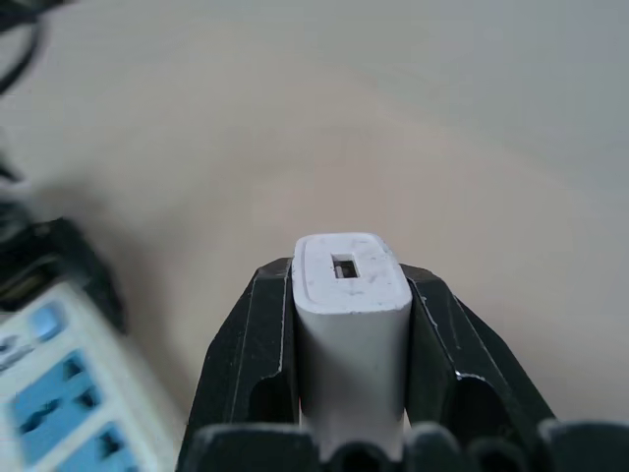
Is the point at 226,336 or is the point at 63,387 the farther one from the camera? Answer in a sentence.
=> The point at 63,387 is further.
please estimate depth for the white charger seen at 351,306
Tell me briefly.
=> Roughly 0.069 m.
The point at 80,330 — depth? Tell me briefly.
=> Approximately 0.176 m.
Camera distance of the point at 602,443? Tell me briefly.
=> Estimated at 0.049 m.
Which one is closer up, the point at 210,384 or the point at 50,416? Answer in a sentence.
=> The closer one is the point at 210,384.
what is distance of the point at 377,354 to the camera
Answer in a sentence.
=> Its depth is about 0.072 m.
